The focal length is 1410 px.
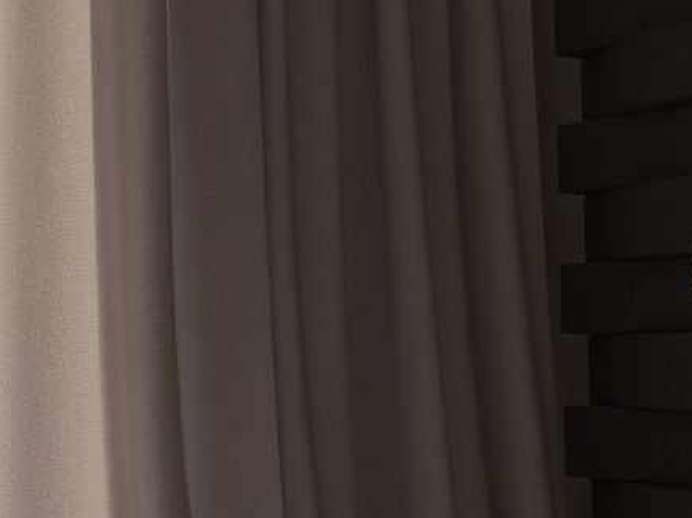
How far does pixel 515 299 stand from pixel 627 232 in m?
0.18

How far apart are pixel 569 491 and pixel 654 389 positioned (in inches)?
13.3

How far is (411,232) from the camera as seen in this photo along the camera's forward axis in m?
1.84

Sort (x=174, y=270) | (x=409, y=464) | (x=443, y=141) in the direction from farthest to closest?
(x=443, y=141)
(x=409, y=464)
(x=174, y=270)

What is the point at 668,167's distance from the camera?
187 centimetres

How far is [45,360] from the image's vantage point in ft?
5.11

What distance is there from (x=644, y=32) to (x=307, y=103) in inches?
17.9

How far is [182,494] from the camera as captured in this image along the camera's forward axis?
1.58 m

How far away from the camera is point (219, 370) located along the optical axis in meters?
1.70

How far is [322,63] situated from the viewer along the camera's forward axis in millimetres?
1856

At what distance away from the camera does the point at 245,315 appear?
171 cm

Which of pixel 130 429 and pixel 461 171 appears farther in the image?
pixel 461 171

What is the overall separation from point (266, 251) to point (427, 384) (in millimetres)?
273

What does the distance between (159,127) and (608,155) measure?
67 cm

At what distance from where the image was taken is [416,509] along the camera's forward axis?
70.8 inches

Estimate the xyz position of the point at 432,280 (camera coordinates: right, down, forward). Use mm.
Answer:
(112, 28, 1839)

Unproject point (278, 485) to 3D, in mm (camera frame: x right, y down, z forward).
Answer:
(-82, 273, 1707)

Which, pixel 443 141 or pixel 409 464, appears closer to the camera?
pixel 409 464

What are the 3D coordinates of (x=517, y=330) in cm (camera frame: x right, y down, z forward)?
(24, 10, 196)

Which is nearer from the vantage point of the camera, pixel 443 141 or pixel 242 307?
pixel 242 307

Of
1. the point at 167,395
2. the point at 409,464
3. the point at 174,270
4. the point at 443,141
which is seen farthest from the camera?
the point at 443,141

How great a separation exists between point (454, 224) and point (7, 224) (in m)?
0.65

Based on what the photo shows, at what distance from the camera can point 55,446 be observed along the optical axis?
60.8 inches
